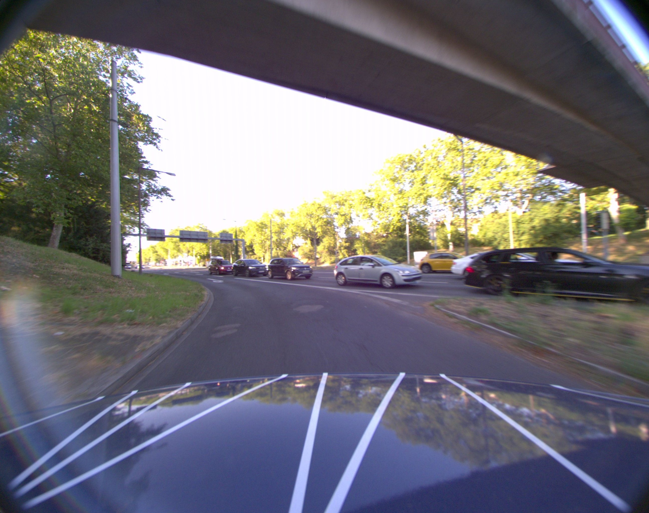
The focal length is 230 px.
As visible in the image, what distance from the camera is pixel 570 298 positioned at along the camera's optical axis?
5703mm

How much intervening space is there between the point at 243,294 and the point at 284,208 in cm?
7007

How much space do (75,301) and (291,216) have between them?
72.4 m

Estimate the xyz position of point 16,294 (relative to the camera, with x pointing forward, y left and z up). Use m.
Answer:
(5.05, 6.86, -0.79)

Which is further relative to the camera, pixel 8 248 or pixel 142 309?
pixel 8 248

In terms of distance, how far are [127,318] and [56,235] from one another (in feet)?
54.6

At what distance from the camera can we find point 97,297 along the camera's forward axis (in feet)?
23.2

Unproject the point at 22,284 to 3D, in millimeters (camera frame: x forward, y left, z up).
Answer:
(6075, 8087, -689)

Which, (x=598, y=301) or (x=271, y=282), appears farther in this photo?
(x=271, y=282)

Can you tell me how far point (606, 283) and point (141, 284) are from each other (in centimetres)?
1650

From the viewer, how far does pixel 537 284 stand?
607cm

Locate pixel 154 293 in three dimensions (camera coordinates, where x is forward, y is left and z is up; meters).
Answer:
(9.96, 7.48, -1.49)

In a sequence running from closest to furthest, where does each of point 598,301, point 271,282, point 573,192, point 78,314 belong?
point 78,314 → point 598,301 → point 271,282 → point 573,192

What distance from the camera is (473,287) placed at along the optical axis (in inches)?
290

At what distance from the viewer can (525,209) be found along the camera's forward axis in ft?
127

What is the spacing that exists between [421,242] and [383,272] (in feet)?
144

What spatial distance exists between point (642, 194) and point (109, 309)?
121ft

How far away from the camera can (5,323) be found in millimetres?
3793

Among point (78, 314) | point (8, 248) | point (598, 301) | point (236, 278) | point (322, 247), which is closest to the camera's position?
point (78, 314)

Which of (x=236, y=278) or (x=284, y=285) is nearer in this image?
(x=284, y=285)

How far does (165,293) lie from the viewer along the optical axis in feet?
30.4

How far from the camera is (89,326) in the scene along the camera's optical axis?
4370 millimetres

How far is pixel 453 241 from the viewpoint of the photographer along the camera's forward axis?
42927 mm
